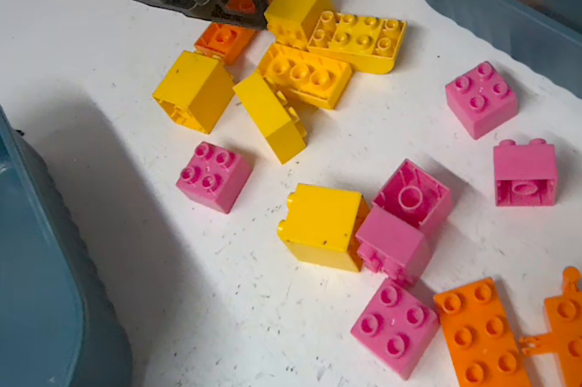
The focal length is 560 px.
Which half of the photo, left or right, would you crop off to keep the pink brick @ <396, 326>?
left
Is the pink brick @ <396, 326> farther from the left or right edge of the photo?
left
